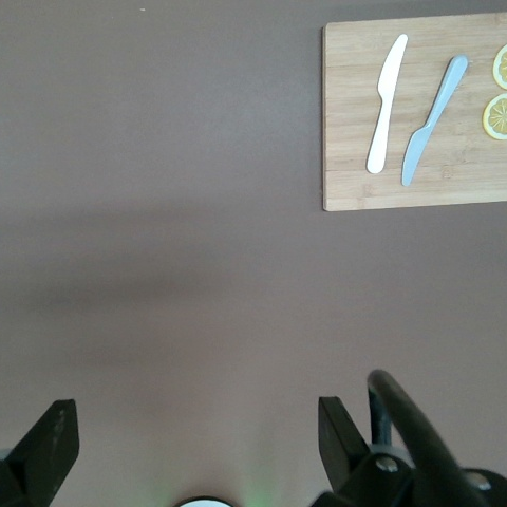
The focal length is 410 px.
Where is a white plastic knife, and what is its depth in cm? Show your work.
Location: (392, 66)
Opposite edges: (372, 172), (397, 38)
Apparent span = sqrt((397 - 372)**2 + (172 - 38)**2) = 136 px
Physical span ~ 16.8 cm
Distance = focal length * physical span / apparent span = 410 * 16.8 / 136 = 50.6 cm
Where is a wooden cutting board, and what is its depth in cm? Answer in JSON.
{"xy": [467, 166], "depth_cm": 55.3}
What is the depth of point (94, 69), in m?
0.525
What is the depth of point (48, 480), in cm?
12.5
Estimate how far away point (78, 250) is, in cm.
58.1
